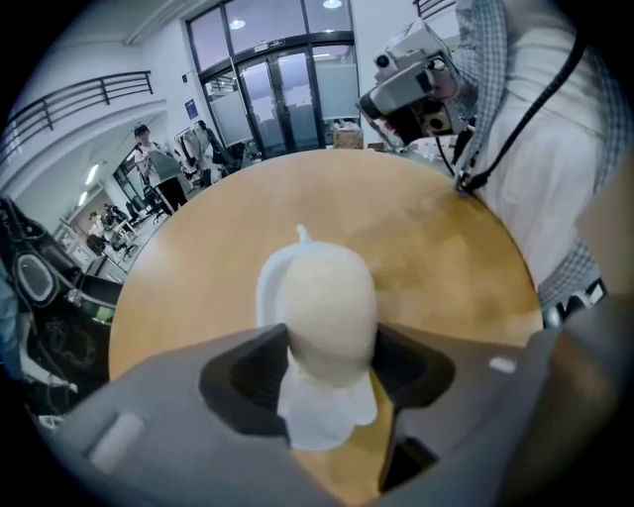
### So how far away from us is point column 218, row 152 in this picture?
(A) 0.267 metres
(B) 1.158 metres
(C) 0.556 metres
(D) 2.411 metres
(D)

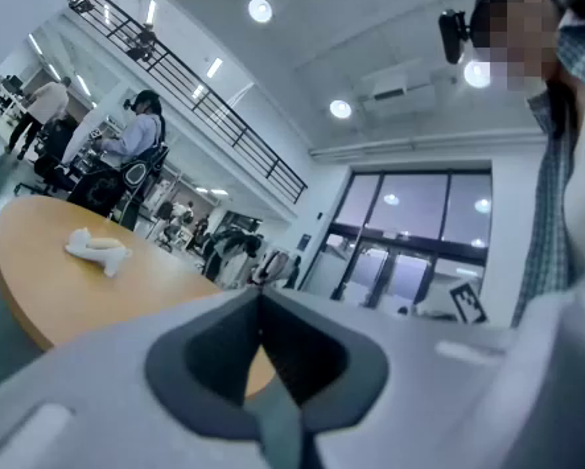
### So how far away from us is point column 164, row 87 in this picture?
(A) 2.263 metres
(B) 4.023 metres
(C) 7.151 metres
(A)

